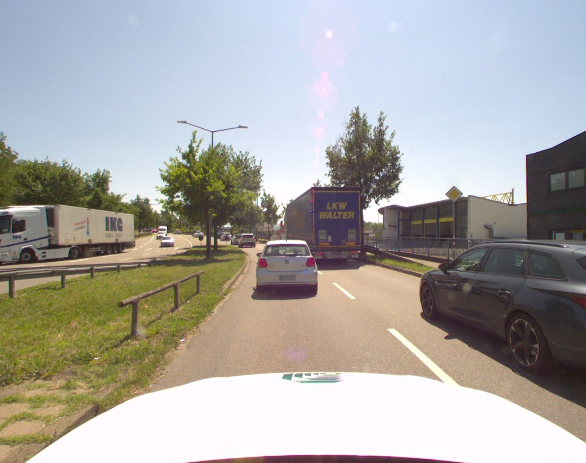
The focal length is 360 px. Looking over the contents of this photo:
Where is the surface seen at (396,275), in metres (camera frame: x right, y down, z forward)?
(3.88, 1.64, 13.41)

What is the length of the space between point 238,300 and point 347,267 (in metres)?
9.63

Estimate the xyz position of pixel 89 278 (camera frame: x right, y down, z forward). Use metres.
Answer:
(-7.13, 1.64, 13.09)

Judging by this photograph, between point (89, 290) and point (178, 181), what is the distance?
1148 centimetres

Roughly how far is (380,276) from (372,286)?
267cm

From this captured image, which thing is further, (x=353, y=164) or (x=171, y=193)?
(x=353, y=164)

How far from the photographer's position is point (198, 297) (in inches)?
336

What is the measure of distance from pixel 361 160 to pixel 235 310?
16541 millimetres

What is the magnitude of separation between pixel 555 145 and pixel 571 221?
4665 millimetres

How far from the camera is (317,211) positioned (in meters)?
18.5

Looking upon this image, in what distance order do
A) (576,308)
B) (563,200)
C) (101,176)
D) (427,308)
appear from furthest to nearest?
(101,176), (563,200), (427,308), (576,308)

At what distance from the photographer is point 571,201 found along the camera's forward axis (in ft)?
67.0

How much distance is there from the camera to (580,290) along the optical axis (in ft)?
10.9

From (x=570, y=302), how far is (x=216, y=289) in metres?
8.35

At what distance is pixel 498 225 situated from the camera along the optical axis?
36009 millimetres

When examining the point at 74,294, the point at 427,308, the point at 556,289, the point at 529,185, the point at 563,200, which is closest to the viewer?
the point at 556,289

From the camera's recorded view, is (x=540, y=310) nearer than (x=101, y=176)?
Yes

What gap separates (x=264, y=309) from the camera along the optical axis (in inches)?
308

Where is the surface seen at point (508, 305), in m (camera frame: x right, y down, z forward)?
(2.58, 0.87, 4.25)

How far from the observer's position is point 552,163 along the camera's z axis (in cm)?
2165

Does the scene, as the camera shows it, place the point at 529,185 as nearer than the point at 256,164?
Yes

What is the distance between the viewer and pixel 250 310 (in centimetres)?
759

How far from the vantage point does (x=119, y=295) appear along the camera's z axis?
32.0 feet
